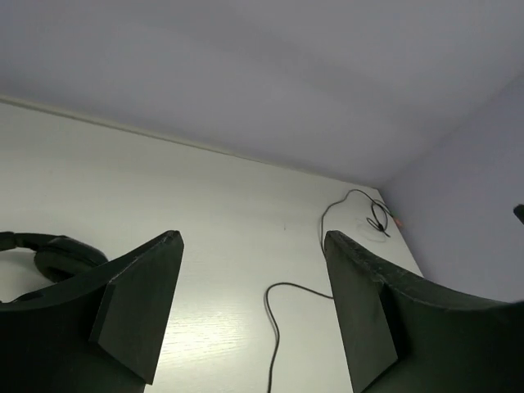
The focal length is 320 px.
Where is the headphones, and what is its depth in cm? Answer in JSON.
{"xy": [62, 257], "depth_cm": 37.5}
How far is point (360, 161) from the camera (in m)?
0.943
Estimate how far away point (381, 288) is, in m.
0.080
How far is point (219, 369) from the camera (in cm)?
45.5
